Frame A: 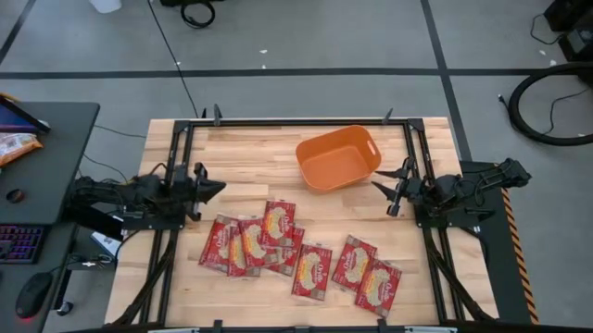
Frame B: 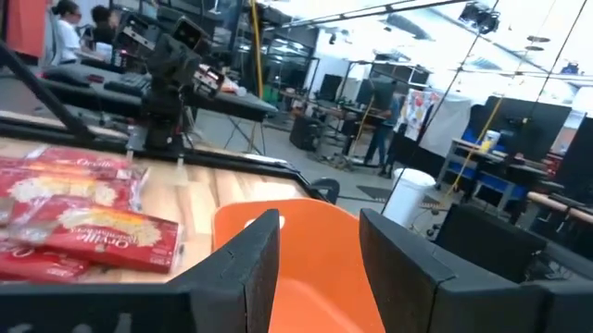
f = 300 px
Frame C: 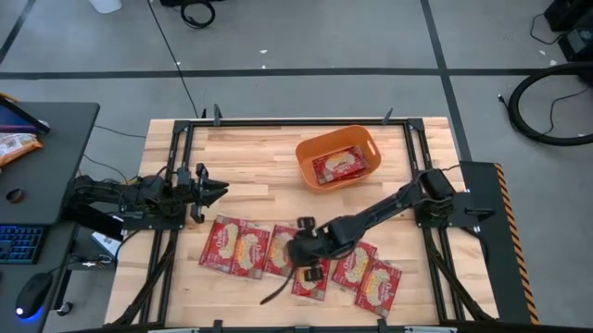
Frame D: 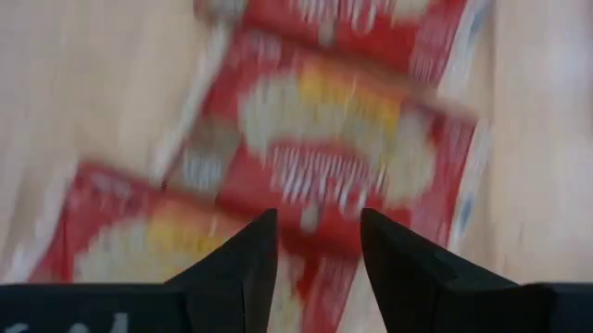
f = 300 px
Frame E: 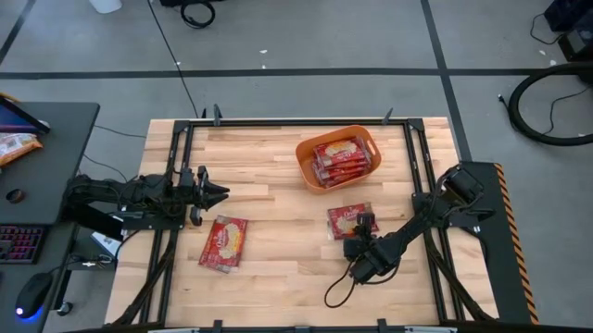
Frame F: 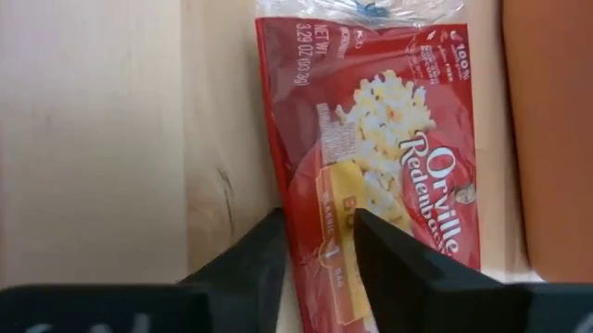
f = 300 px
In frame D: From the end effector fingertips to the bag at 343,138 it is 7.0 cm.
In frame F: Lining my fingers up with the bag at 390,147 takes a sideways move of 2.4 cm right.
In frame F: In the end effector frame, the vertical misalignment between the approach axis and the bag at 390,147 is 2.4 cm up.
